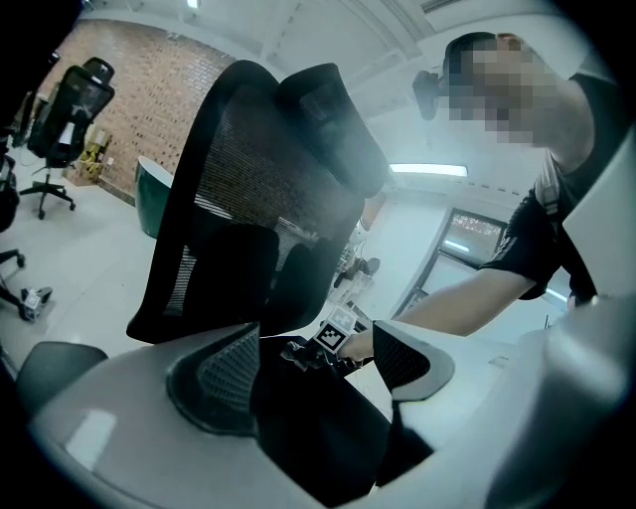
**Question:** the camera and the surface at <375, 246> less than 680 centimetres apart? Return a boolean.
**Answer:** True

